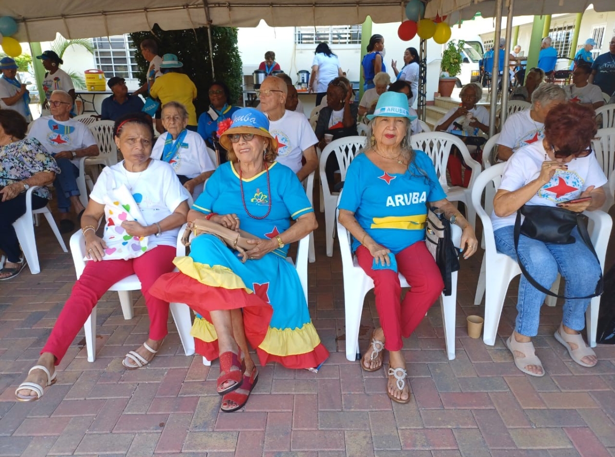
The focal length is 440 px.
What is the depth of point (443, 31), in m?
5.289
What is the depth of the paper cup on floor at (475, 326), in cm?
255.5
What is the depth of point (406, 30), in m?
5.344
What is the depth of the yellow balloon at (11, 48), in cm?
553.1
